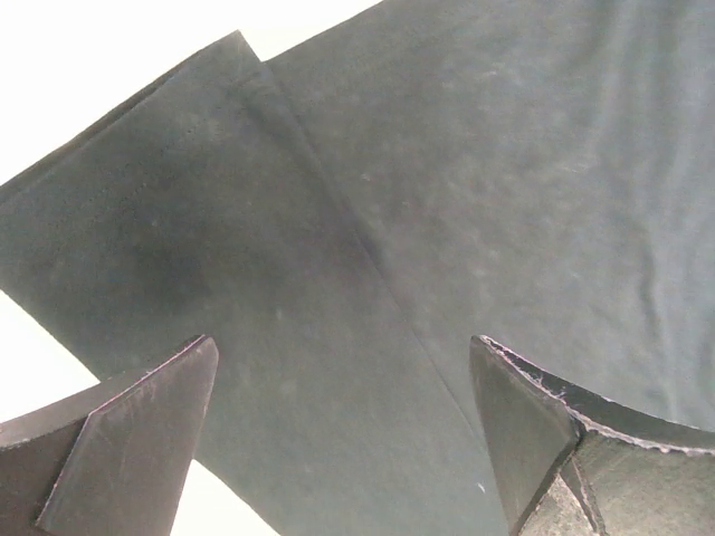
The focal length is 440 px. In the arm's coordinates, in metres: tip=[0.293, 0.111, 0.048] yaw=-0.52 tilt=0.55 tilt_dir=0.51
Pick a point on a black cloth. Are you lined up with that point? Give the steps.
Black cloth: pixel (445, 172)
Spot straight below the gripper: (313, 292)
Error right in the image ≈ 0.059 m
Error up in the image ≈ 0.049 m
Image right, in the arm's axes = (cos(yaw), sin(yaw)) = (cos(-0.52), sin(-0.52)) = (0.868, -0.497)
Image up, in the arm's axes = (-sin(yaw), cos(yaw)) = (0.497, 0.868)
Move = error right × image right + error up × image up = 0.059 × (0.868, -0.497) + 0.049 × (0.497, 0.868) = (0.076, 0.013) m
Target = tip + move = (0.293, 0.111) + (0.076, 0.013) = (0.369, 0.124) m
Distance to move = √(0.076² + 0.013²) = 0.077 m
Lined up (within 0.02 m)? 0.077 ≥ 0.02, so no
